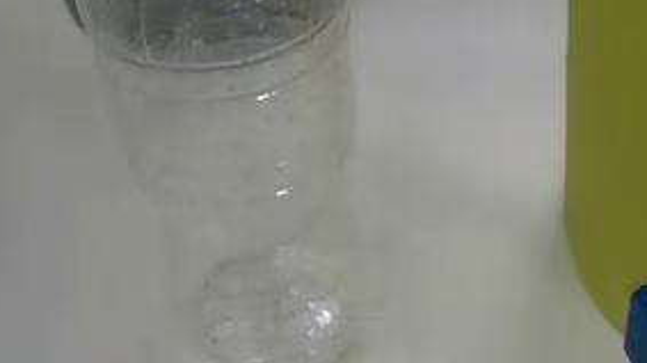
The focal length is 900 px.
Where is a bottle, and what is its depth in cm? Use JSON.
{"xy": [213, 5], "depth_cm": 18.8}
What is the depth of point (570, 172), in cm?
30.7
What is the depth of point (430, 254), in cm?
33.1
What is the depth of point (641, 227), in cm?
25.6
